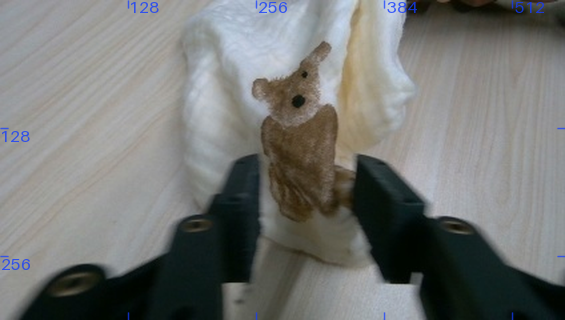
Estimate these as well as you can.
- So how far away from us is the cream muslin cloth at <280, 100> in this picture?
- Roughly 10.2 centimeters from the viewpoint.
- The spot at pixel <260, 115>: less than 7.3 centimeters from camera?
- No
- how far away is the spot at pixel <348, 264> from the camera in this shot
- Looks like 12.8 centimeters.
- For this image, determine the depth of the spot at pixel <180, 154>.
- The depth is 14.9 centimeters.
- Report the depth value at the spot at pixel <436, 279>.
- Roughly 6.2 centimeters from the viewpoint.
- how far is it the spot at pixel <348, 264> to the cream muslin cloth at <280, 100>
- My estimate is 7.8 centimeters.
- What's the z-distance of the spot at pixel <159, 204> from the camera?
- About 13.5 centimeters.
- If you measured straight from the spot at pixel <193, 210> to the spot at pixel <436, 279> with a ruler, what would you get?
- It comes to 10.0 centimeters.
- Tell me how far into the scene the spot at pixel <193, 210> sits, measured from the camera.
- It's roughly 13.0 centimeters from the lens.
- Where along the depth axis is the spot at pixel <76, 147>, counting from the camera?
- Its depth is about 14.5 centimeters.
